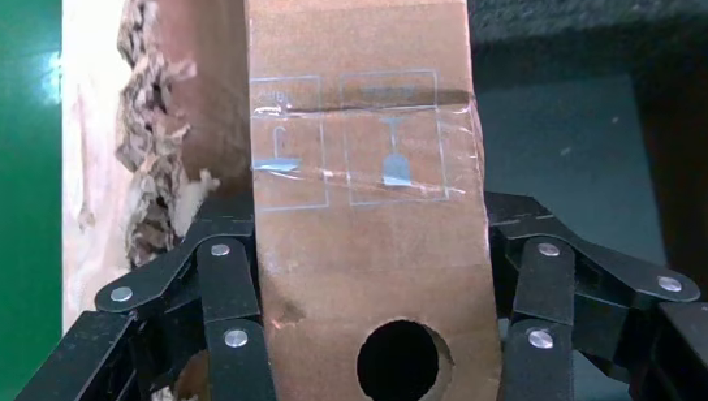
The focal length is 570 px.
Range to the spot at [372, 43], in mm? It's roughly 133 millimeters from the lens.
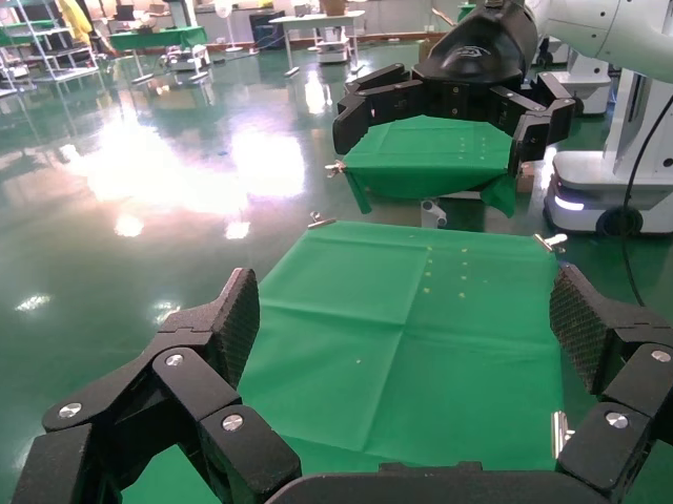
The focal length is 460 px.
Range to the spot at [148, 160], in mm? It's roughly 3382 millimeters from the lens.
